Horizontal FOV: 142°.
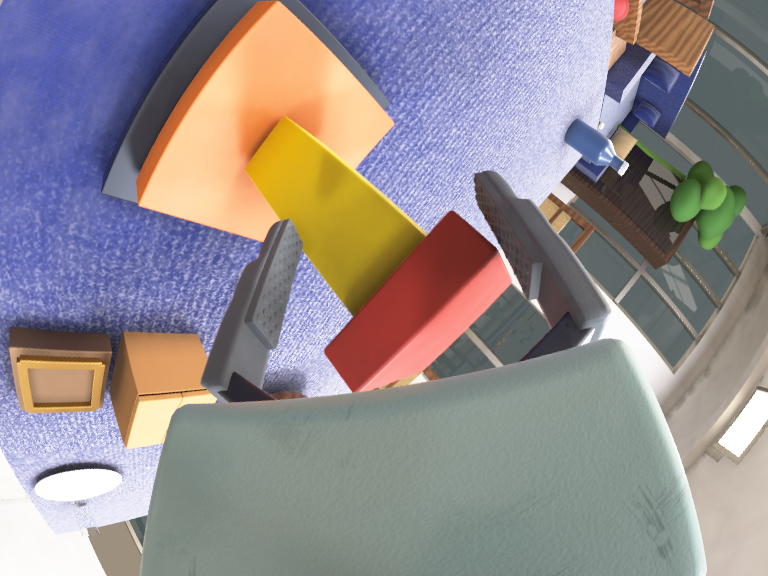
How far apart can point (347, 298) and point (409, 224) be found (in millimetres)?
45

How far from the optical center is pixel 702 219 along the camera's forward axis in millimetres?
1686

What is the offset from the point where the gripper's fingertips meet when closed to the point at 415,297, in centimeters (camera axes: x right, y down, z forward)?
(1.2, 3.8, -1.7)

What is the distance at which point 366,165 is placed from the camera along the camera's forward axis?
0.415 meters

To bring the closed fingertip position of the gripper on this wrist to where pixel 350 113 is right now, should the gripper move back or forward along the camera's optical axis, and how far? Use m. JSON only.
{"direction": "forward", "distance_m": 0.105}

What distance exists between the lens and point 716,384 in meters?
1.643

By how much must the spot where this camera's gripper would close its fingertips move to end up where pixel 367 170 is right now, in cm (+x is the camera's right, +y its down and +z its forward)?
(-2.3, -13.5, 29.3)

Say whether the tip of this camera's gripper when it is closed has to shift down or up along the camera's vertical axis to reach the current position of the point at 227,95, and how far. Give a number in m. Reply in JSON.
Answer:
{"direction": "up", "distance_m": 0.093}

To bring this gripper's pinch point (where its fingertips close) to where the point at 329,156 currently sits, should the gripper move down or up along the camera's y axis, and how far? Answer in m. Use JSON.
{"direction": "up", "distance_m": 0.040}

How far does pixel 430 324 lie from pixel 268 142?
17.2cm

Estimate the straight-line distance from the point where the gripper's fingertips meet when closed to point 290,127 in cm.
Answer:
11.0

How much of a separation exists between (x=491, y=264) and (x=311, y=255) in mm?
93

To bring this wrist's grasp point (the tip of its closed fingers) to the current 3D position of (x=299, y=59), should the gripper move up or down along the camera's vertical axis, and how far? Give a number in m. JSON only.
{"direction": "up", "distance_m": 0.126}

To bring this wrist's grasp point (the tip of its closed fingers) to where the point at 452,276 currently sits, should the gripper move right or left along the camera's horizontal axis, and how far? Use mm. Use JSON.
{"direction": "right", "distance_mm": 24}

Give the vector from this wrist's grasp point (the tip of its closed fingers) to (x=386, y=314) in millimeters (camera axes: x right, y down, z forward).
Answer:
(1, 44, -13)

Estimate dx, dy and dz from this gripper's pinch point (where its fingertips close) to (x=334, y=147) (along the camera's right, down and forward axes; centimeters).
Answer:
(-4.4, -9.1, 12.3)

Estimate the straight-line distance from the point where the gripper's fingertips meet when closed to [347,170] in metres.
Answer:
0.041

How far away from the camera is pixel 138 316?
321mm

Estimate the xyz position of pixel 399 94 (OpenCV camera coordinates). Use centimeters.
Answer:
(2.0, -25.1, 34.8)

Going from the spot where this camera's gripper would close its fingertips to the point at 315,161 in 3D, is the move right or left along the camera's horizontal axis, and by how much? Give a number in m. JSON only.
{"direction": "left", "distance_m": 0.039}
